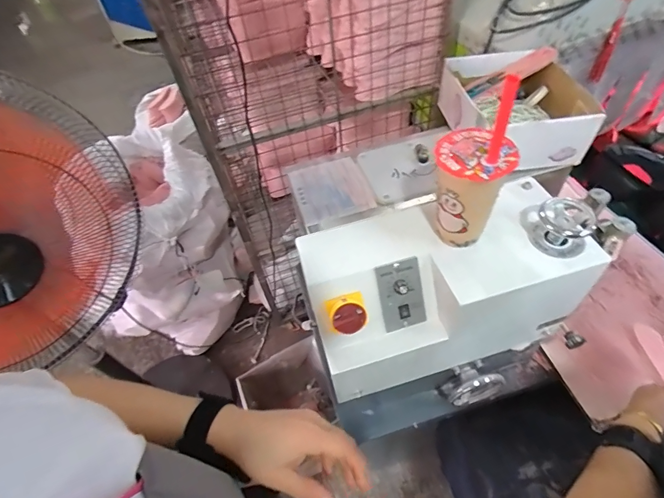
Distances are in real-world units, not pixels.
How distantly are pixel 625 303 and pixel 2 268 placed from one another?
3.396ft

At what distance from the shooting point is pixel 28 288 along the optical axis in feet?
1.78

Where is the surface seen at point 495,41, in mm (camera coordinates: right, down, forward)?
(315, -399, 735)

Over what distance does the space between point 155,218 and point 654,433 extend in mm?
1185

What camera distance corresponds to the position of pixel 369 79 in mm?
864

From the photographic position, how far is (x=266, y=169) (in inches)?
38.23

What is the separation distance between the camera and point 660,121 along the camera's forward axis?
102.0cm

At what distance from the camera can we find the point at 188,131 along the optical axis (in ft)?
6.56

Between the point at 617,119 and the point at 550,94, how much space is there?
1.543ft

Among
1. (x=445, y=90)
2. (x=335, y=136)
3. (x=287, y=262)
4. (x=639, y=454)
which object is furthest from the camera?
(x=287, y=262)

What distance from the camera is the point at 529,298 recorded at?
1.655 ft

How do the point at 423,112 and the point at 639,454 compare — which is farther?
the point at 423,112

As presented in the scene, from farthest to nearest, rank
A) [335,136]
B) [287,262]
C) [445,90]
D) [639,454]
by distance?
[287,262]
[335,136]
[445,90]
[639,454]

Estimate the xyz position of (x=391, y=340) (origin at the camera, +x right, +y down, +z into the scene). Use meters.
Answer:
(0.083, 0.128, 0.533)

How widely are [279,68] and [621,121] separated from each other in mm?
909

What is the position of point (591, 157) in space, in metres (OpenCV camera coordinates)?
(0.651, -0.230, 0.957)

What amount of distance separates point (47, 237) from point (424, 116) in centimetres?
86.9

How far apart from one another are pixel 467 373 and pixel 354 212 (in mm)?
331

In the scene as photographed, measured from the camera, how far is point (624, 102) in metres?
0.93

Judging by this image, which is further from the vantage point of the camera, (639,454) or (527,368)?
(527,368)

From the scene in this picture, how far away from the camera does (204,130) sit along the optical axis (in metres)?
0.83

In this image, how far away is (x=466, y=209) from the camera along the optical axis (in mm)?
453

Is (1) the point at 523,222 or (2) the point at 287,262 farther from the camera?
(2) the point at 287,262
